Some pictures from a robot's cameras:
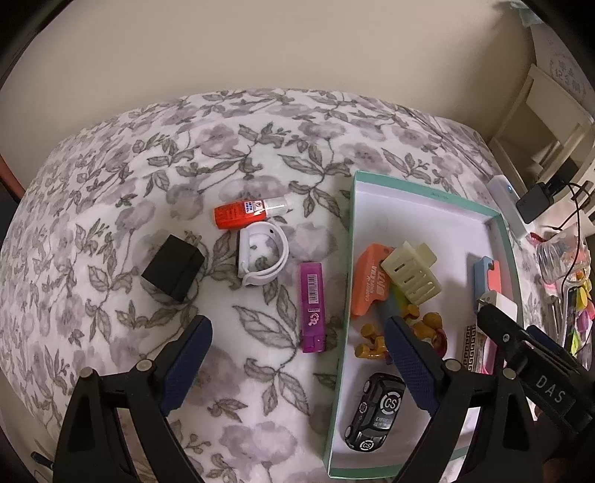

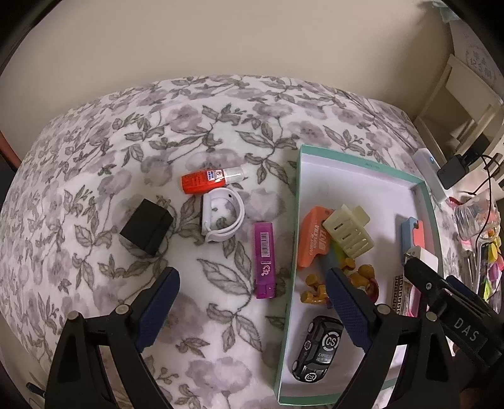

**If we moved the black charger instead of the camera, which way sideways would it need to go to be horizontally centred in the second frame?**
right

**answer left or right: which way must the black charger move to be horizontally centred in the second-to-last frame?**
right

